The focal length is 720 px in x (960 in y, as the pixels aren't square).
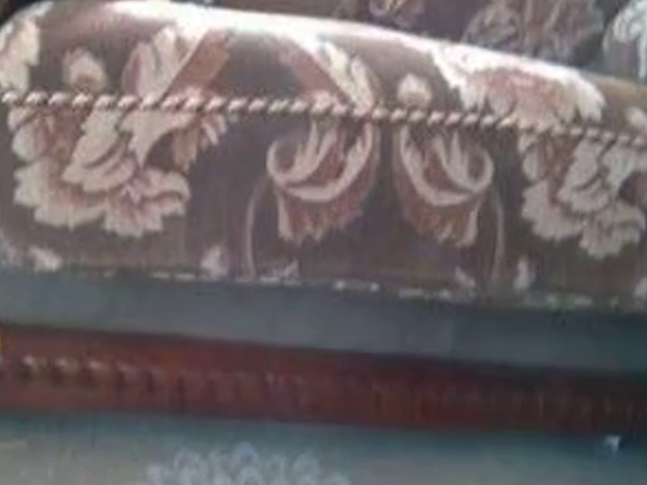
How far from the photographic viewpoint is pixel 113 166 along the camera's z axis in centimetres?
78.4

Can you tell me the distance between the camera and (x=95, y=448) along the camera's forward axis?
39.44 inches

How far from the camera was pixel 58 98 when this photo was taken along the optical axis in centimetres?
76.3

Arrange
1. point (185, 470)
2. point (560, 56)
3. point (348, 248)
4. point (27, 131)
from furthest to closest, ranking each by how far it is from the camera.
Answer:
point (560, 56) > point (185, 470) > point (348, 248) > point (27, 131)

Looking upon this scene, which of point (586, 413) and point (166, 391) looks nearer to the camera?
point (166, 391)

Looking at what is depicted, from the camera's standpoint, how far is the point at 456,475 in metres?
1.132

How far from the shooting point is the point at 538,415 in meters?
1.111

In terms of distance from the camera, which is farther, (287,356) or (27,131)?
(287,356)

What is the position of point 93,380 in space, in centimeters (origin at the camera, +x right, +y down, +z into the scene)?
(-30.5, 13.6, 91.9)

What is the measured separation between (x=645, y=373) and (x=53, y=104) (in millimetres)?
933

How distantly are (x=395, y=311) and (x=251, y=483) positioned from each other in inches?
10.91

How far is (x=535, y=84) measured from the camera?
0.965 meters

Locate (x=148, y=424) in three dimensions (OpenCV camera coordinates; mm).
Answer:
(-268, 207, 1062)

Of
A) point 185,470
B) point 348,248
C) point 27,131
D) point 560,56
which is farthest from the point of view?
point 560,56

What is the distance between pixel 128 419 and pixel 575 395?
68.9 centimetres

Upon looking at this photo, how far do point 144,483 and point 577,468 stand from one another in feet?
2.363

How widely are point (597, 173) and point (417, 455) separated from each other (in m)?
0.428

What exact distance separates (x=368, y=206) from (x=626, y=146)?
14.09 inches

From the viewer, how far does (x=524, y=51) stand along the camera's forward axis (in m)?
1.512

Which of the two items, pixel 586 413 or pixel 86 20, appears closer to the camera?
pixel 86 20

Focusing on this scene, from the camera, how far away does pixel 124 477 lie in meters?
0.971

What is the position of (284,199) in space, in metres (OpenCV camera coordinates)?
(-0.047, -0.037, 0.844)

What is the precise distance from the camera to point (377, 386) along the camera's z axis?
102.5 cm
